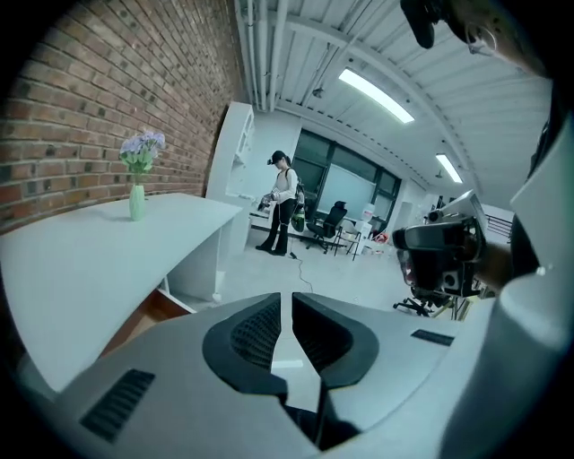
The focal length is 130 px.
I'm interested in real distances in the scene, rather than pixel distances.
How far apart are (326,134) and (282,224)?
2.813 metres

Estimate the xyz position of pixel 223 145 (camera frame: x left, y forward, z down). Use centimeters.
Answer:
(81.8, 149.1, -105.6)

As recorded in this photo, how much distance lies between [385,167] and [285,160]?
3692 millimetres

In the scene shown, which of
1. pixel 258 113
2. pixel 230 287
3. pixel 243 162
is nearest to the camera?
pixel 230 287

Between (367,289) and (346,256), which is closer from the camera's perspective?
(367,289)

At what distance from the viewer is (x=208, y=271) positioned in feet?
3.016

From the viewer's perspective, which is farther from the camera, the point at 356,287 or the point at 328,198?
the point at 328,198

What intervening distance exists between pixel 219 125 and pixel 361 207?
418.8 centimetres

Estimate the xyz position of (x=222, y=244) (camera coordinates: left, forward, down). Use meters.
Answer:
(0.607, 1.197, 0.156)

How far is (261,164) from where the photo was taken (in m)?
2.915

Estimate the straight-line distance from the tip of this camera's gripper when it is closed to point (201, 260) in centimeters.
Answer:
102.9

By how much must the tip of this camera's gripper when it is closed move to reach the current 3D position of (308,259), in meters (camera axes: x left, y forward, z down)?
(-0.365, 2.297, 0.527)

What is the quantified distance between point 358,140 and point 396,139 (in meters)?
0.991

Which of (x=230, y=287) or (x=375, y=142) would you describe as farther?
(x=375, y=142)

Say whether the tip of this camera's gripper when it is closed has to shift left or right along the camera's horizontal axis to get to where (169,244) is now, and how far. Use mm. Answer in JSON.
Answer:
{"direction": "left", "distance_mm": 361}

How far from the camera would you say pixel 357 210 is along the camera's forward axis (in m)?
3.961

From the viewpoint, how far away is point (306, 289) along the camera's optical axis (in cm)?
155.8

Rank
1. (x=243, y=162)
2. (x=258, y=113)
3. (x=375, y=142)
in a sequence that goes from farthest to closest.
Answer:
(x=375, y=142) > (x=258, y=113) > (x=243, y=162)

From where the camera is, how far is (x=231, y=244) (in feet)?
6.164

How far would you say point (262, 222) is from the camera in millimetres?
3292

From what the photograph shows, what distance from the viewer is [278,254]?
2.248 metres

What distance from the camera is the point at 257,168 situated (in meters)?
2.925

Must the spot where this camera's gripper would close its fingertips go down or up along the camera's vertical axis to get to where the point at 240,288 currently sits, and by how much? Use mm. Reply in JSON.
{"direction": "down", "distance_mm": 576}

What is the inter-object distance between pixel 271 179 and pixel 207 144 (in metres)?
1.782

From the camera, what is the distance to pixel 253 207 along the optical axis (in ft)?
6.005

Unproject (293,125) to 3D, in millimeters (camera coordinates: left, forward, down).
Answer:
(-146, 2770, -2418)

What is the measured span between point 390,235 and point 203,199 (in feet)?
16.970
